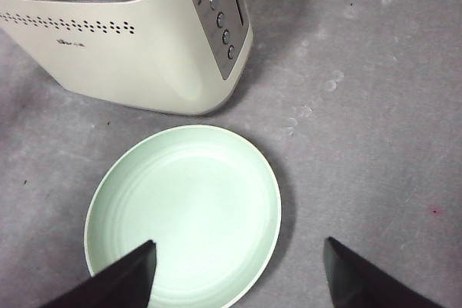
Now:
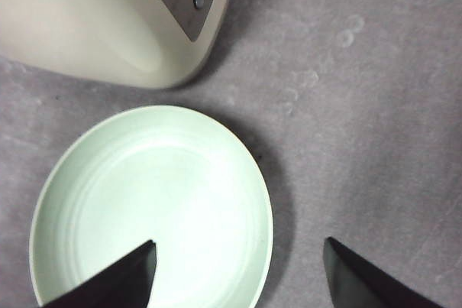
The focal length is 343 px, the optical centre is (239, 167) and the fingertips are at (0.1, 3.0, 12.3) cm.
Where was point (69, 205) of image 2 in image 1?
[116, 201]
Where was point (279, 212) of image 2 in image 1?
[284, 203]
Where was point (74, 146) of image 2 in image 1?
[123, 156]
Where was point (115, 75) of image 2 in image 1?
[162, 103]
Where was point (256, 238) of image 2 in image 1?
[267, 220]
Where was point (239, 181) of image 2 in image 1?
[255, 180]
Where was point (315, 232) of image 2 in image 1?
[312, 217]
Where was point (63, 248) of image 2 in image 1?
[109, 232]
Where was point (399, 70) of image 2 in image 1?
[368, 106]
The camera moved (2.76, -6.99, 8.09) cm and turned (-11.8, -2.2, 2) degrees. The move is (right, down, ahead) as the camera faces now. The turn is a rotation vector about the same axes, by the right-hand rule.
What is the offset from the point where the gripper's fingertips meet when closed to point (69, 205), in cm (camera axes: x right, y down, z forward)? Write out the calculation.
In image 1: (116, 201)
Lens distortion: small
With the camera's turn undone = (116, 201) rotated by (11.8, 2.2, -2) degrees = (131, 134)
Parallax in y = 134 - 205 = -71 px
Pixels from centre = 134 - 167 = -33 px
Depth = (focal length * move down - pixels from centre * move ahead) / parallax = (343 * (-6.99) - (-33) * 8.09) / (-71) = (-2397.57 - (-266.97)) / (-71) = -2130.6 / (-71) = 30.0 cm
Right of the camera = (x - centre x) * depth / focal length = (69 - 239) * 30.0 / 343 = -14.9 cm
Down from the camera = (y - centre y) * depth / focal length = (205 - 167) * 30.0 / 343 = 3.3 cm
Offset = (right, down, depth) - fingertips = (-14.9, 3.3, 30.0) - (0.1, 3.0, 12.3) = (-15.0, 0.3, 17.7) cm
Is that point where the fingertips would close? no
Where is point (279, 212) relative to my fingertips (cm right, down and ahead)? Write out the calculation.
In image 1: (284, 203)
Lens distortion: small
With the camera's turn undone = (284, 203) rotated by (11.8, 2.2, -2) degrees = (298, 130)
Parallax in y = 130 - 212 = -82 px
Pixels from centre = 130 - 167 = -37 px
Depth = (focal length * move down - pixels from centre * move ahead) / parallax = (343 * (-6.99) - (-37) * 8.09) / (-82) = (-2397.57 - (-299.33)) / (-82) = -2098.24 / (-82) = 25.6 cm
Right of the camera = (x - centre x) * depth / focal length = (279 - 239) * 25.6 / 343 = 3.0 cm
Down from the camera = (y - centre y) * depth / focal length = (212 - 167) * 25.6 / 343 = 3.4 cm
Offset = (right, down, depth) - fingertips = (3.0, 3.4, 25.6) - (0.1, 3.0, 12.3) = (2.9, 0.4, 13.3) cm
Is that point where the fingertips would close? no
